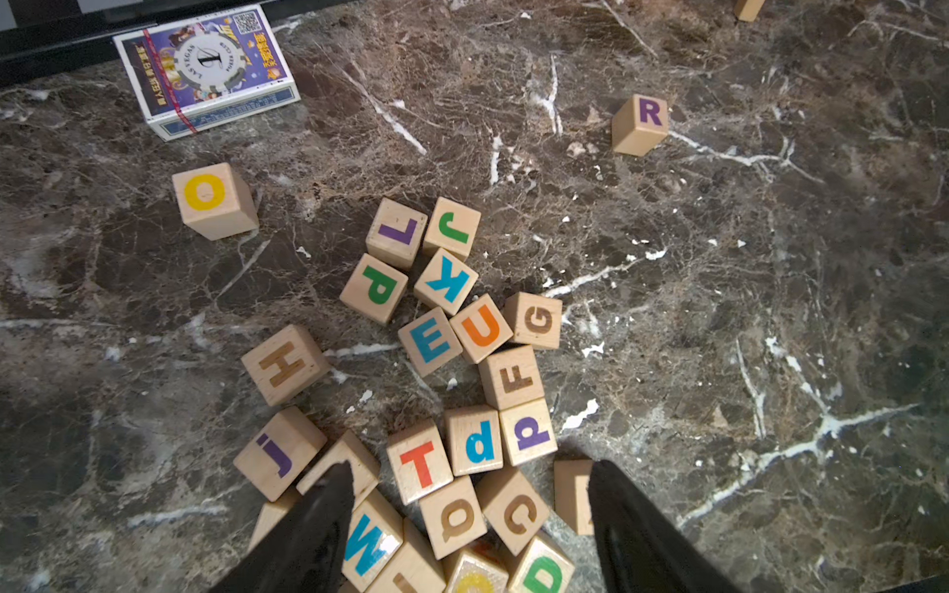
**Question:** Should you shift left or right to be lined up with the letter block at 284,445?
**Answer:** left

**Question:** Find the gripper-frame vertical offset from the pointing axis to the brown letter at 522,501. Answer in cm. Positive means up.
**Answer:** -9.5

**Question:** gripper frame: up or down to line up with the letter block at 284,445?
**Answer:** down

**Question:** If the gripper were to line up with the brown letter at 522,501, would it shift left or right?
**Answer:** right

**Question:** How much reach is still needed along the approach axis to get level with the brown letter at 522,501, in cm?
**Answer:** 5.2

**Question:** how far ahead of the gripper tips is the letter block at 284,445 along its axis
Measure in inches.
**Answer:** 2.2

